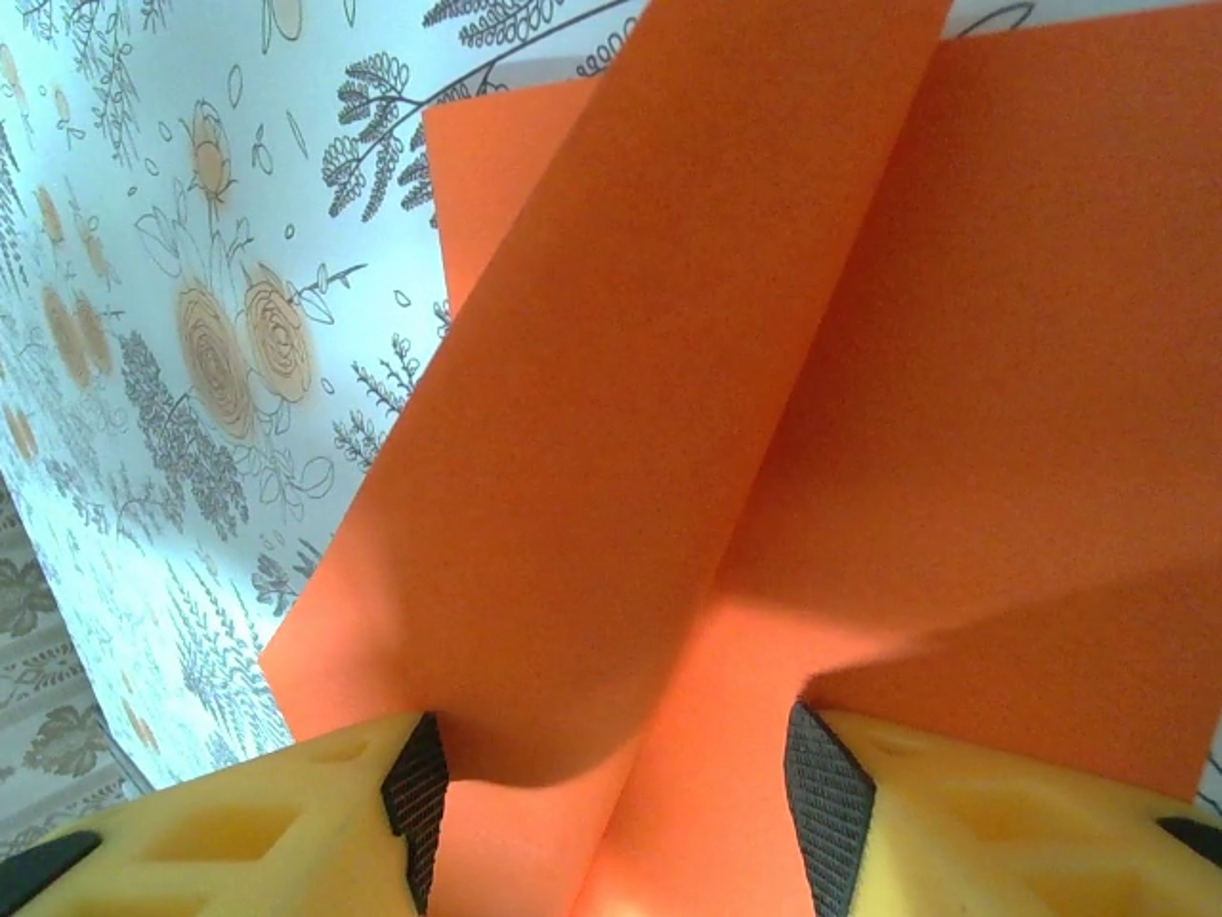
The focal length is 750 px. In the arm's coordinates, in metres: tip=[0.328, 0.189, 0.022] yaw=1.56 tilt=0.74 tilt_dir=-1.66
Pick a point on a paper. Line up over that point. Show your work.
Paper: pixel (764, 383)
Spot straight below the gripper: (626, 742)
Gap right in the image ≈ 0.013 m
Gap up in the image ≈ 0.047 m
Image right, in the arm's axes = (cos(yaw), sin(yaw)) = (cos(1.56), sin(1.56)) = (0.011, 1.000)
Image up, in the arm's axes = (-sin(yaw), cos(yaw)) = (-1.000, 0.011)
Move = gap right × image right + gap up × image up = 0.013 × (0.011, 1.000) + 0.047 × (-1.000, 0.011) = (-0.047, 0.014) m
New position = tip + move = (0.328, 0.189) + (-0.047, 0.014) = (0.281, 0.203) m
Length of the move = √((-0.047)² + 0.014²) = 0.049 m
Already lined up (within 0.02 m)? 0.049 ≥ 0.02, so no
